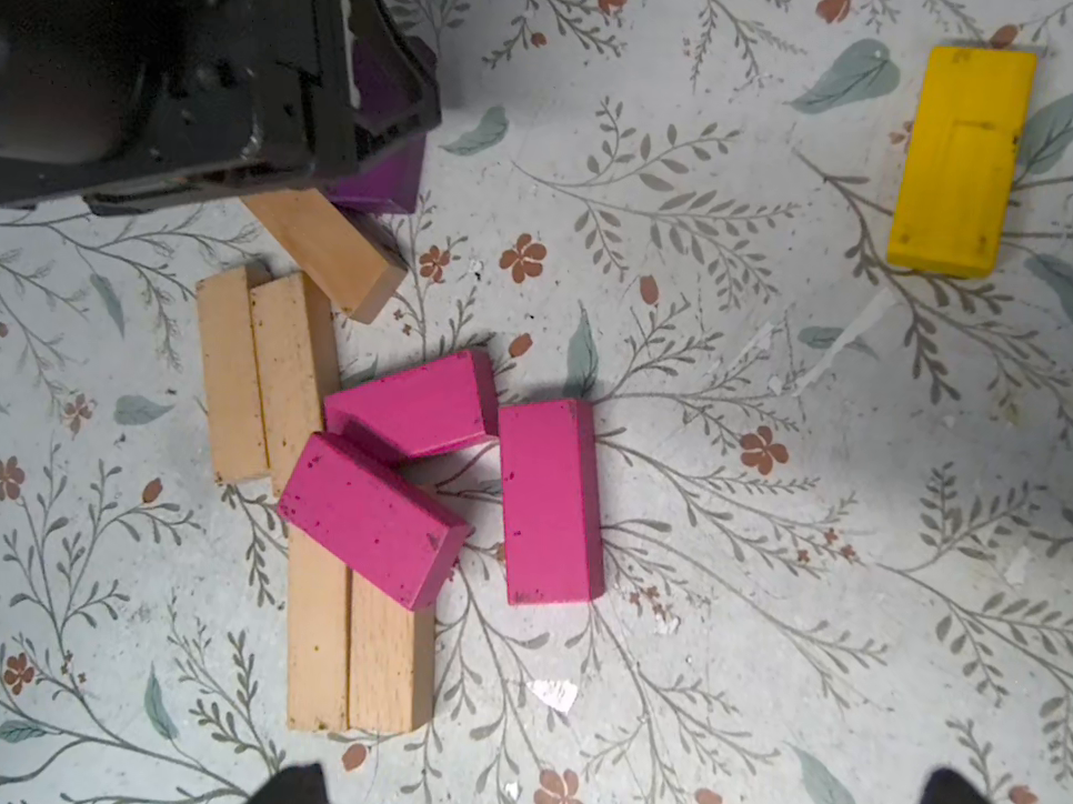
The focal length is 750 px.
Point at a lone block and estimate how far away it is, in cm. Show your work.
Position in the image: (962, 160)
Edges: (937, 273), (986, 48)
Span in the image = √((986 - 937)² + (273 - 48)²) = 230 px
True span ≈ 6.3 cm
Distance = focal length × true span / span in the image = 750 × 6.3 / 230 = 20.5 cm
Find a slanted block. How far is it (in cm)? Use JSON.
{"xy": [339, 254], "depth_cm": 27.4}
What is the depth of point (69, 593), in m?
0.31
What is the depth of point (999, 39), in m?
0.23
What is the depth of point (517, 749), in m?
0.25
